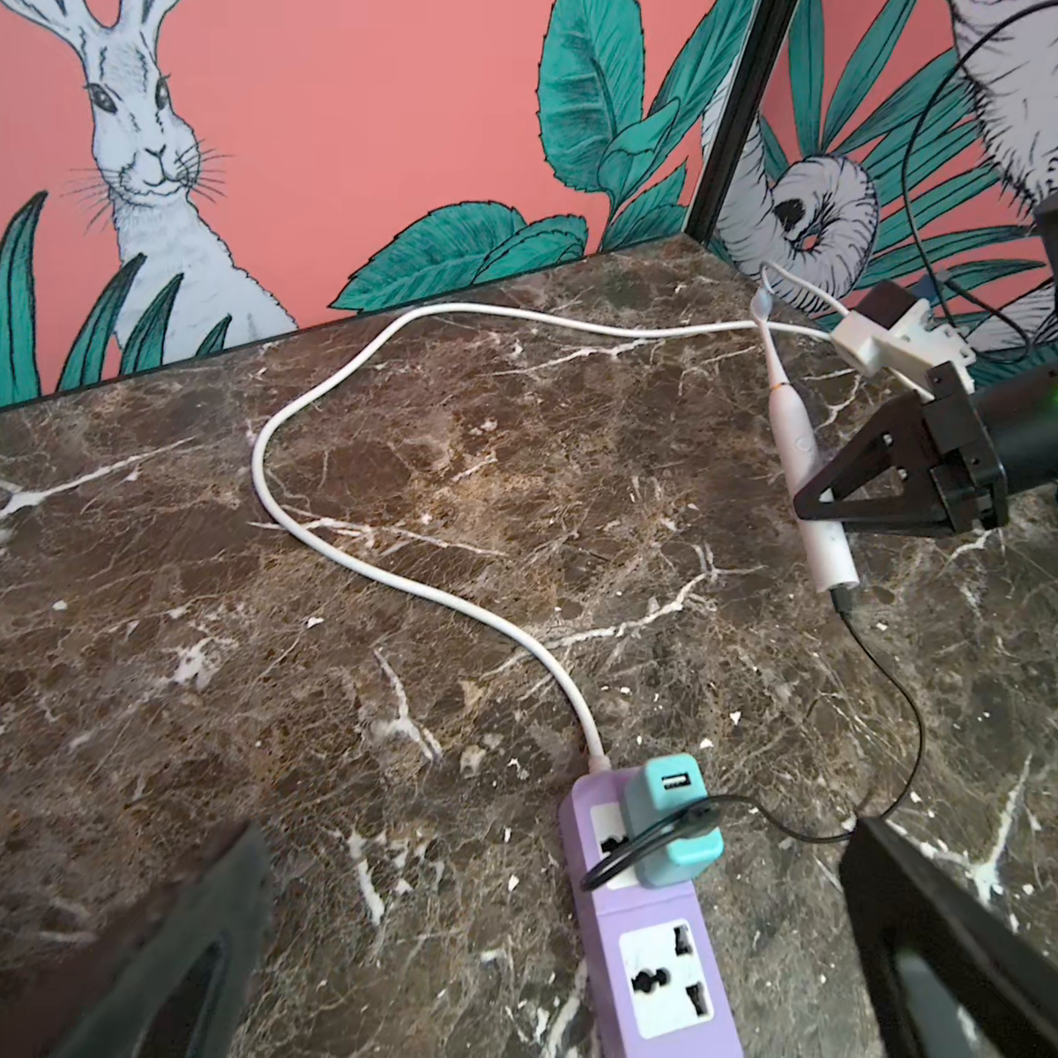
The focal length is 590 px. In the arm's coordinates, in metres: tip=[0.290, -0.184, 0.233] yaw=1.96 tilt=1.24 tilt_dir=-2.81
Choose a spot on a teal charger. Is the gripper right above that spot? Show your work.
Teal charger: at (664, 787)
Going straight down, the gripper lands at: (470, 1018)
Offset right in the image ~ 0.072 m
Offset up in the image ~ 0.067 m
Image right, in the arm's axes = (cos(yaw), sin(yaw)) = (cos(1.96), sin(1.96)) = (-0.379, 0.925)
Image up, in the arm's axes = (-sin(yaw), cos(yaw)) = (-0.925, -0.379)
Move = offset right * image right + offset up * image up = 0.072 * (-0.379, 0.925) + 0.067 * (-0.925, -0.379) = (-0.089, 0.041) m
New position = tip + move = (0.290, -0.184) + (-0.089, 0.041) = (0.201, -0.143) m
Distance to move = sqrt((-0.089)**2 + 0.041**2) = 0.098 m
Lined up (within 0.02 m)? 0.098 >= 0.02, so no
